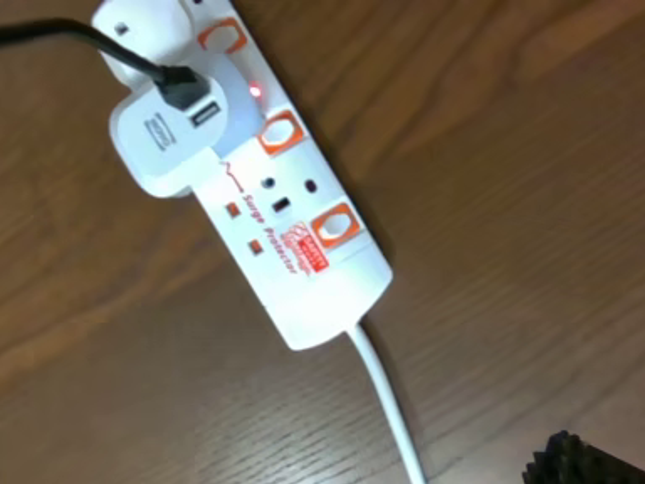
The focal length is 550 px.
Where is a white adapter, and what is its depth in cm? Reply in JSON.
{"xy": [232, 150], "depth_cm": 25.1}
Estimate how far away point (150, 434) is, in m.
0.333
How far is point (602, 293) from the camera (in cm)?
27.5
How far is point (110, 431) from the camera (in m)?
0.337
